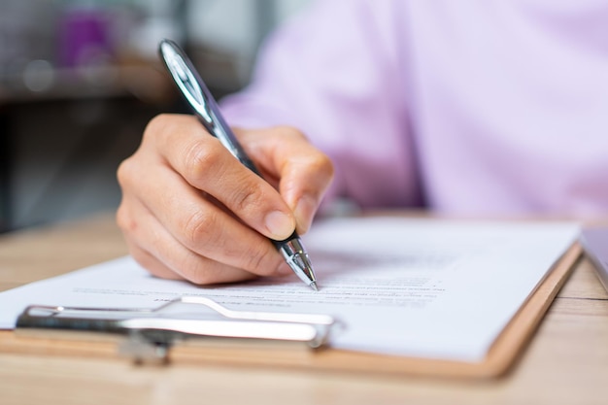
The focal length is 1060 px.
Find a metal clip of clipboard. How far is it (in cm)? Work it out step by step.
Location: (173, 328)
Edge pixels: (18, 322), (330, 328)
Span in pixels = sqrt((330 - 18)^2 + (328 - 322)^2) = 312 px
Physical span: about 11.1 cm
Distance from the camera = focal length * physical span / span in pixels = 1060 * 11.1 / 312 = 37.7 cm
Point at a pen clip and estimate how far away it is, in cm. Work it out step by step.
Location: (186, 82)
Edge pixels: (163, 40), (214, 130)
Span in pixels = sqrt((214 - 163)^2 + (130 - 40)^2) = 103 px
Physical span: about 4.8 cm
Distance from the camera = focal length * physical span / span in pixels = 1060 * 4.8 / 103 = 49.4 cm
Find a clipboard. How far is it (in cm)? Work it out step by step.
Location: (322, 352)
Edge pixels: (8, 348), (532, 332)
Span in pixels = sqrt((532 - 8)^2 + (348 - 332)^2) = 524 px
Physical span: about 18.2 cm
Distance from the camera = focal length * physical span / span in pixels = 1060 * 18.2 / 524 = 36.8 cm
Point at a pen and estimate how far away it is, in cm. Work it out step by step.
Location: (228, 141)
Edge pixels: (162, 40), (316, 290)
Span in pixels = sqrt((316 - 162)^2 + (290 - 40)^2) = 294 px
Physical span: about 13.7 cm
Distance from the camera = focal length * physical span / span in pixels = 1060 * 13.7 / 294 = 49.4 cm
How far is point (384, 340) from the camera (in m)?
0.365
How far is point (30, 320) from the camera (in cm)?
39.4
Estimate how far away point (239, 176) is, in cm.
45.9
